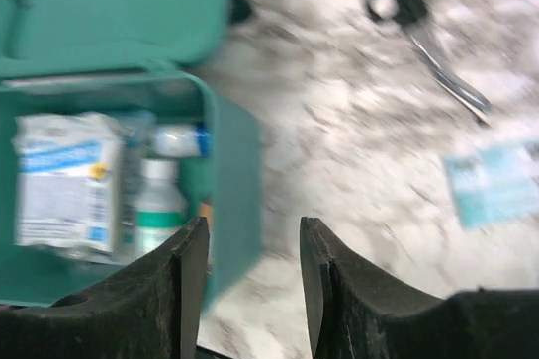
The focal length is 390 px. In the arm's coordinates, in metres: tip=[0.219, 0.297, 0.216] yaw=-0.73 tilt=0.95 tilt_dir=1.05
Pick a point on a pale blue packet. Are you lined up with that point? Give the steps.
Pale blue packet: at (519, 177)
Where the gripper would land if it went straight down: (324, 205)
Offset right in the picture ≈ 0.153 m
Offset up in the picture ≈ 0.022 m
Picture right, in the arm's axes = (cos(yaw), sin(yaw)) = (cos(-0.73), sin(-0.73)) = (0.745, -0.667)
Picture up, in the arm's axes = (-sin(yaw), cos(yaw)) = (0.667, 0.745)
Move = offset right · picture right + offset up · picture up = 0.153 · (0.745, -0.667) + 0.022 · (0.667, 0.745) = (0.129, -0.086) m
New position = tip + move = (0.219, 0.297) + (0.129, -0.086) = (0.348, 0.211) m
Distance to move = √(0.129² + (-0.086)²) = 0.155 m
Lined up (within 0.02 m)? 0.155 ≥ 0.02, so no
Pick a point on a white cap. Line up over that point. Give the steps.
White cap: at (156, 169)
Where the gripper would land if it went straight down: (324, 205)
Offset right in the picture ≈ -0.140 m
Offset up in the picture ≈ 0.032 m
Picture right, in the arm's axes = (cos(yaw), sin(yaw)) = (cos(-0.73), sin(-0.73)) = (0.745, -0.667)
Picture up, in the arm's axes = (-sin(yaw), cos(yaw)) = (0.667, 0.745)
Move = offset right · picture right + offset up · picture up = -0.140 · (0.745, -0.667) + 0.032 · (0.667, 0.745) = (-0.083, 0.117) m
New position = tip + move = (0.219, 0.297) + (-0.083, 0.117) = (0.136, 0.414) m
Distance to move = √((-0.083)² + 0.117²) = 0.143 m
Already lined up (within 0.02 m)? 0.143 ≥ 0.02, so no
